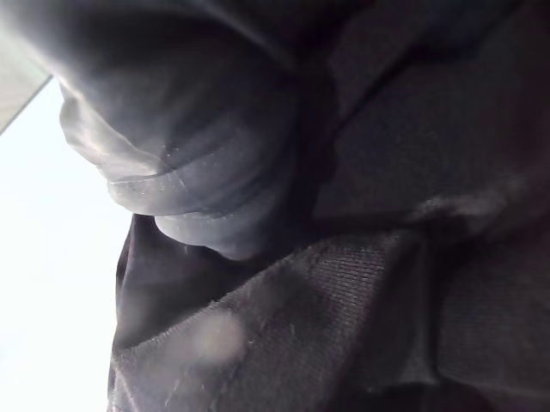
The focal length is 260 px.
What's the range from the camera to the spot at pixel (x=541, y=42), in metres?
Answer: 0.059m
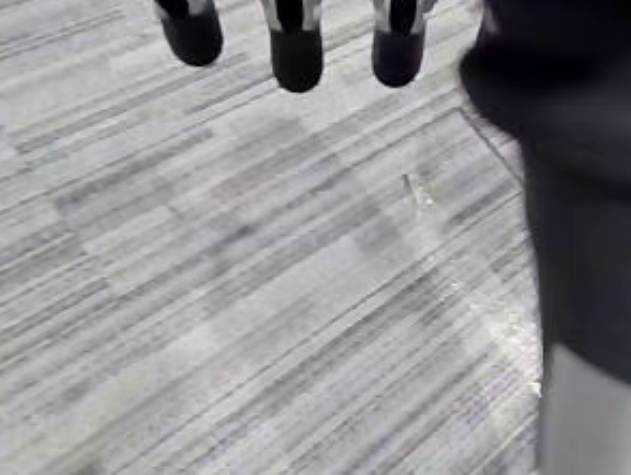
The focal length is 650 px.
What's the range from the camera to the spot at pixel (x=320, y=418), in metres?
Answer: 0.629m
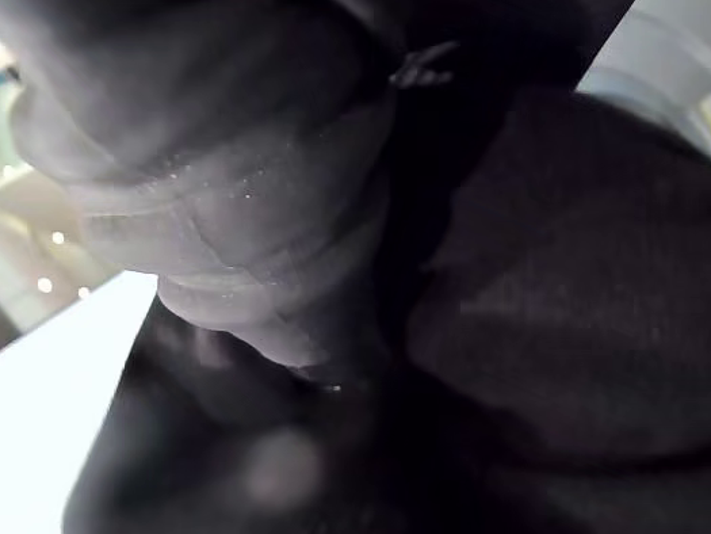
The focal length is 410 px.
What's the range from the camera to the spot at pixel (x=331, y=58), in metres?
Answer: 0.068m
